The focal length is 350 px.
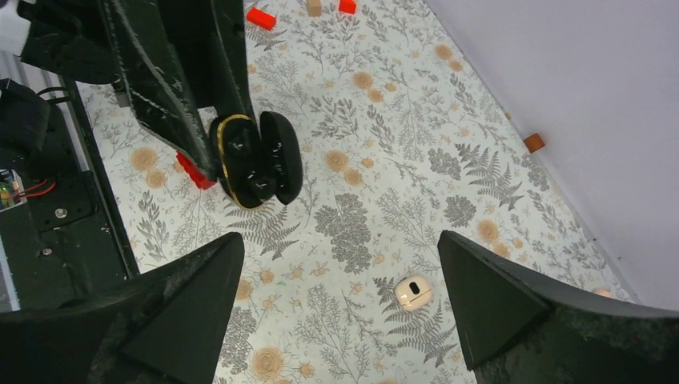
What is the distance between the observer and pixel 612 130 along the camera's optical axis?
1.796ft

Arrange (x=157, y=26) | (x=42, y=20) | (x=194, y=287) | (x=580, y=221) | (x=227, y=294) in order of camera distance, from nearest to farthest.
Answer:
(x=194, y=287)
(x=227, y=294)
(x=157, y=26)
(x=42, y=20)
(x=580, y=221)

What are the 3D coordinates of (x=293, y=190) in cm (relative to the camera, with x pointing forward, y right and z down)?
(19.0, -2.7, -0.3)

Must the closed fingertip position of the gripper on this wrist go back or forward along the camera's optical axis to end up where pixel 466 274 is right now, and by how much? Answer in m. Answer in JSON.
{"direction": "back", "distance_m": 0.032}

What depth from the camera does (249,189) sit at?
18.5 centimetres

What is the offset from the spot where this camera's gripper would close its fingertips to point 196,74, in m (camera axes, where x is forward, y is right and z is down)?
(0.082, -0.097, -0.100)

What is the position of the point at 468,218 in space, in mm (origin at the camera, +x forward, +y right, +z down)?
(600, 219, 38)

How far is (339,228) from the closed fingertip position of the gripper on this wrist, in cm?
40.3

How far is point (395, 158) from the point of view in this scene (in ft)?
2.017

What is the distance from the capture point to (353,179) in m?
0.586

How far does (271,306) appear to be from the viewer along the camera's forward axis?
0.493m

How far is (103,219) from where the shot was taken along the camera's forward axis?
1.613 feet

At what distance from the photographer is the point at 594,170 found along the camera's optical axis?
60.2 centimetres

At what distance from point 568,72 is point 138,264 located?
0.733 m

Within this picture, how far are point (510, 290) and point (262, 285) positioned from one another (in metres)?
0.456

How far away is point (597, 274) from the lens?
60.6cm

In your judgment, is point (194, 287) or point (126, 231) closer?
point (194, 287)

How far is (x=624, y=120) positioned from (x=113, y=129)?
2.618 ft

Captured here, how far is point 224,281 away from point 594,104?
65.1 centimetres

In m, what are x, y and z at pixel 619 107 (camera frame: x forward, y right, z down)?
(0.527, 0.425, -0.136)

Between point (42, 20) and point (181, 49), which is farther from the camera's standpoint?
point (42, 20)

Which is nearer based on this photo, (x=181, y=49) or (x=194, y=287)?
(x=194, y=287)

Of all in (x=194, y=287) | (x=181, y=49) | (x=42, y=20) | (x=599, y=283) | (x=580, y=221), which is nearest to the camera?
(x=194, y=287)

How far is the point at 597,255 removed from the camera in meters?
0.621

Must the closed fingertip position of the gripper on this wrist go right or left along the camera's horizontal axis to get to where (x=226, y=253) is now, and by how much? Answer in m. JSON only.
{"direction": "left", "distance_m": 0.042}

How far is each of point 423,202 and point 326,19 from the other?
0.420 meters

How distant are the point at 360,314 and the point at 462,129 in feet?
1.301
